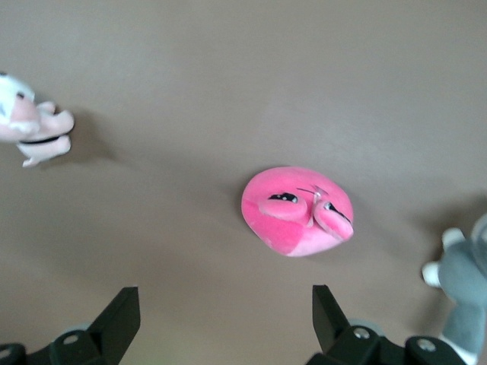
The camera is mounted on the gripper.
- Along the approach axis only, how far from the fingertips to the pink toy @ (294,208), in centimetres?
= 21.4
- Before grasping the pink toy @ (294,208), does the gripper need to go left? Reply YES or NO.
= NO.
